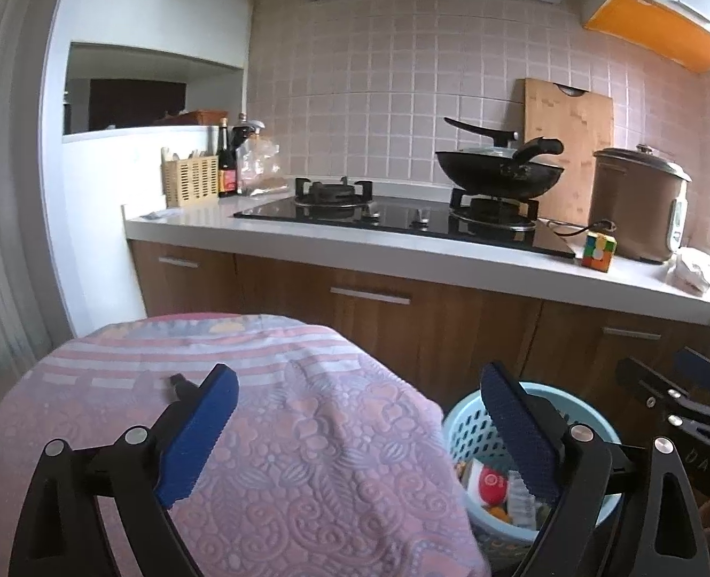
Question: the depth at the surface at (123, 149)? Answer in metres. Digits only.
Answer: 0.654

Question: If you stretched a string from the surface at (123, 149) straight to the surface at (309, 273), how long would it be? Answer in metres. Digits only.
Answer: 0.630

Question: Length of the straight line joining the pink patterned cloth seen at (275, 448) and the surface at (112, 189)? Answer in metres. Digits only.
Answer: 0.776

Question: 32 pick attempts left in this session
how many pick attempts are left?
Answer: There are 32 pick attempts left.

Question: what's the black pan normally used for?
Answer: It's normally used for frying or cooking food.

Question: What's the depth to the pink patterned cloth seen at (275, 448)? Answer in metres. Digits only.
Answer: 0.292

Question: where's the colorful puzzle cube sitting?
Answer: on the counter, next to the cooker

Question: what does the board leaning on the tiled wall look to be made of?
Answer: wood or bamboo

